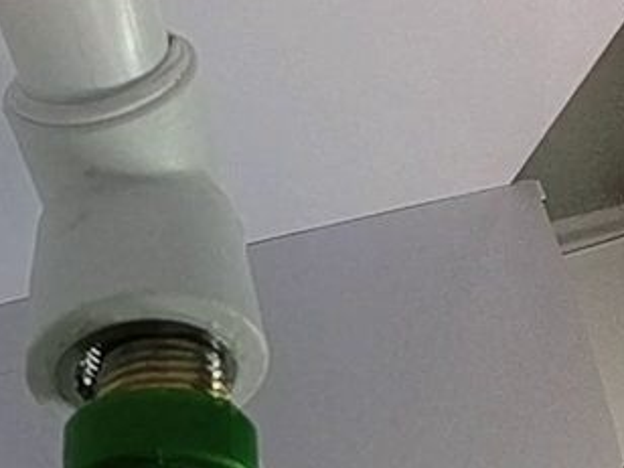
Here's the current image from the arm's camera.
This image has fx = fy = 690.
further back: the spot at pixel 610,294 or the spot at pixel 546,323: The spot at pixel 610,294
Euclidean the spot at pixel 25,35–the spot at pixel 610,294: 168.6 centimetres
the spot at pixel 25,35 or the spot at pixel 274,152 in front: The spot at pixel 25,35
